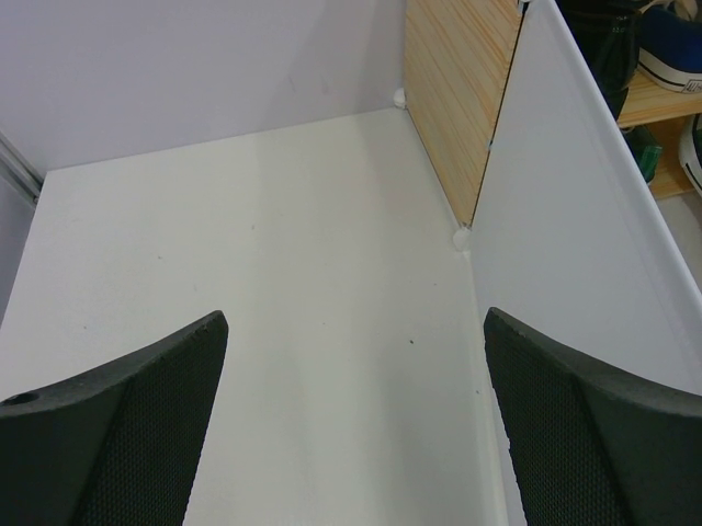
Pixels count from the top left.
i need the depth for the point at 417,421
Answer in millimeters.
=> around 439 mm
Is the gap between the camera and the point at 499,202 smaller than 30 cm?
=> nope
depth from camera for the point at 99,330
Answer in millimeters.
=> around 518 mm
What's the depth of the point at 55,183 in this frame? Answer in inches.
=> around 26.3 in
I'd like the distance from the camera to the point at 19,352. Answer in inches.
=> around 20.0 in
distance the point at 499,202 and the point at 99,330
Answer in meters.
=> around 0.484 m
